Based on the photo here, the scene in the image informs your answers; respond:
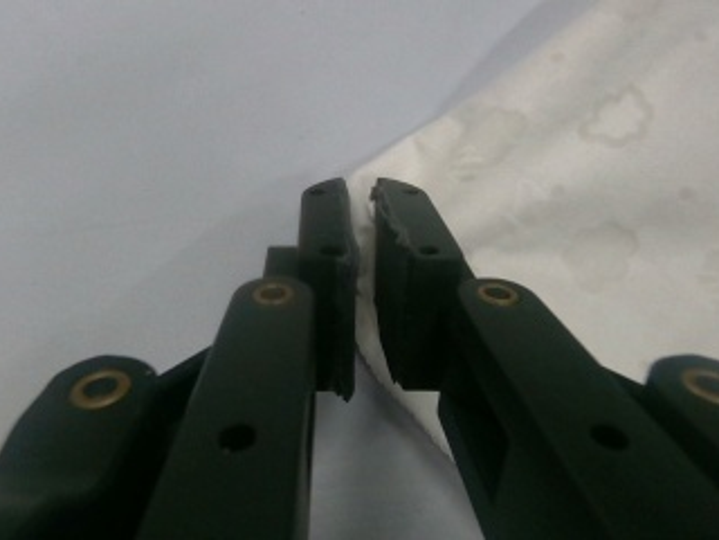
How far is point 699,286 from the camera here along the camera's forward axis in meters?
0.113

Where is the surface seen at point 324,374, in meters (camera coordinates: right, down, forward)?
(-0.006, 0.018, 0.085)

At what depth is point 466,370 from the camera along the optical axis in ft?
0.245

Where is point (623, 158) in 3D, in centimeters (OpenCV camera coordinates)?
(6.1, -2.6, 11.7)

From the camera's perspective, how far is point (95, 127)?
0.110 meters

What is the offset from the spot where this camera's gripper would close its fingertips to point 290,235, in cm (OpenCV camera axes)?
(-1.3, -0.3, 0.3)

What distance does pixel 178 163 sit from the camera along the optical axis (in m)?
0.111

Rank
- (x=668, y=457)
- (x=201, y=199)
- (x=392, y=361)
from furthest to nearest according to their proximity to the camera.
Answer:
(x=201, y=199) → (x=392, y=361) → (x=668, y=457)

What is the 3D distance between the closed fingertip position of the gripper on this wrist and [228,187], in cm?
3.2

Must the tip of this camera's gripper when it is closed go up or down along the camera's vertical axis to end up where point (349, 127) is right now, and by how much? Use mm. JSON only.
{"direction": "up", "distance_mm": 31}

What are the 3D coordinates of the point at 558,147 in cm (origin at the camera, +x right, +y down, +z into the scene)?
(4.6, -2.8, 11.6)

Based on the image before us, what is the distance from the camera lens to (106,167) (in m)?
0.108

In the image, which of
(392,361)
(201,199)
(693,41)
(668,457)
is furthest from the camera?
(693,41)

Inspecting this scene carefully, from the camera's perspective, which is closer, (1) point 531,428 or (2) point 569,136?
(1) point 531,428

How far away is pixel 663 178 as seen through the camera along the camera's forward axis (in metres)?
0.118

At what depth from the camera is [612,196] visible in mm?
114

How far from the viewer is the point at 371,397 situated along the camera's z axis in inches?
4.05

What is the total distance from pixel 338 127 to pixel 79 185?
0.062 meters

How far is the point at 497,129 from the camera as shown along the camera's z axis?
0.116 metres

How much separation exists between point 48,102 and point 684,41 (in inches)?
6.48

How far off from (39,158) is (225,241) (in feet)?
0.153

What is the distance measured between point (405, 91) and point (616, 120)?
0.051m

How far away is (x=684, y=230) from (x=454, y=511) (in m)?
0.082

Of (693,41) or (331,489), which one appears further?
(693,41)

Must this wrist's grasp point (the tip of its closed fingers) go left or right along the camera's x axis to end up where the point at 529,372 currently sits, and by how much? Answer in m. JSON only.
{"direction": "right", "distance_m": 0.024}

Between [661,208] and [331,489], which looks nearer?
[331,489]
